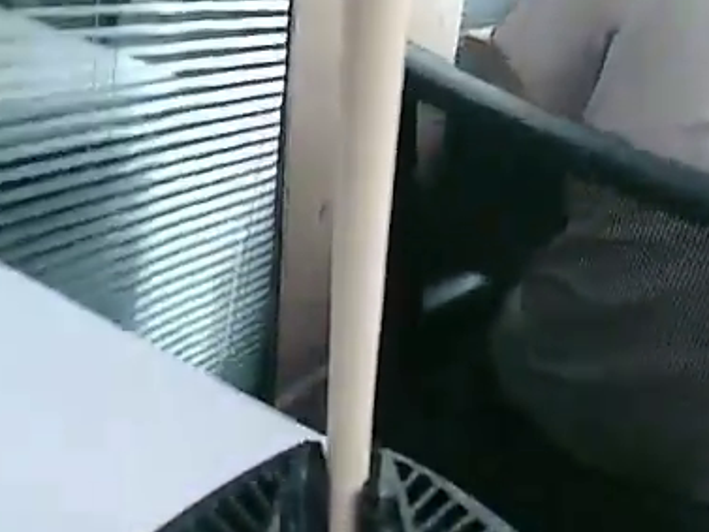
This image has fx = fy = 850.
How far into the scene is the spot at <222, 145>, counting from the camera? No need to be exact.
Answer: Roughly 49 inches from the viewpoint.
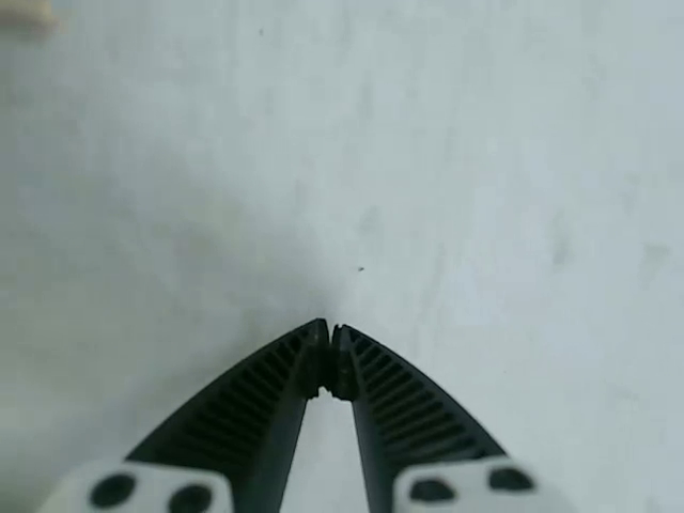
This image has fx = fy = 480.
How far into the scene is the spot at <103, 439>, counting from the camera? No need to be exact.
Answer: Roughly 5 inches from the viewpoint.
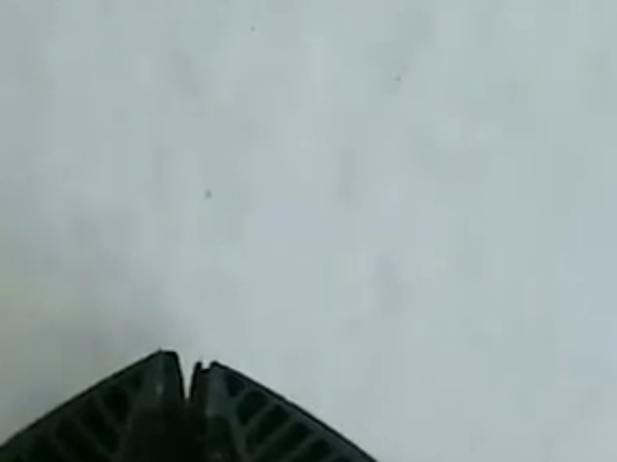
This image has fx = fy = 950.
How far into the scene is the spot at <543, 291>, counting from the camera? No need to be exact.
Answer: Roughly 7 inches from the viewpoint.
